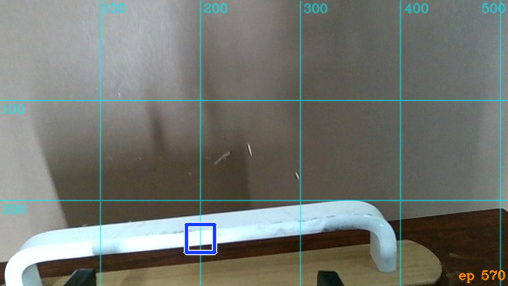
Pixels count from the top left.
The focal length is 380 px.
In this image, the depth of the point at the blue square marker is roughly 169 millimetres.
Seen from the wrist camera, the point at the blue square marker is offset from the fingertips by 4 millimetres to the left.
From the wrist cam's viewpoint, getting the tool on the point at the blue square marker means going up.
